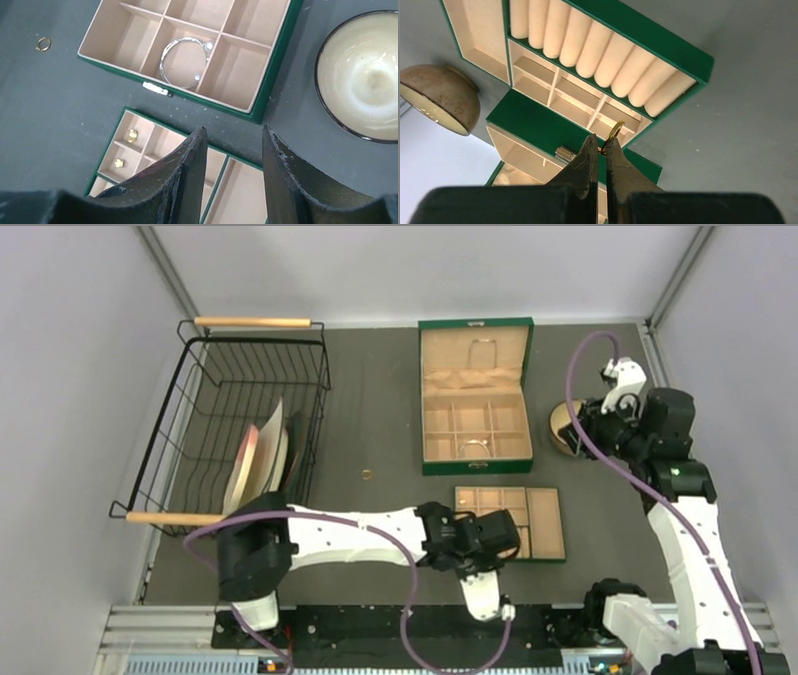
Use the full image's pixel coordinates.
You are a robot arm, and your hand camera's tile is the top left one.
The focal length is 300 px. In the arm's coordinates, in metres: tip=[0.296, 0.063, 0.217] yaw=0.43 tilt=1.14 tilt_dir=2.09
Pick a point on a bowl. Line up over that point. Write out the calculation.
Bowl: pixel (386, 77)
Going straight down, the gripper lands at: (270, 156)
Error right in the picture ~ 0.132 m
Error up in the picture ~ 0.084 m
Picture right, in the arm's axes = (cos(yaw), sin(yaw)) = (cos(0.43), sin(0.43)) = (0.909, 0.417)
Picture up, in the arm's axes = (-sin(yaw), cos(yaw)) = (-0.417, 0.909)
Move = error right * picture right + error up * picture up = 0.132 * (0.909, 0.417) + 0.084 * (-0.417, 0.909) = (0.085, 0.131) m
Target = tip + move = (0.296, 0.063) + (0.085, 0.131) = (0.381, 0.194) m
Distance to move = sqrt(0.085**2 + 0.131**2) = 0.156 m
Already lined up (within 0.02 m)? 0.156 >= 0.02, so no
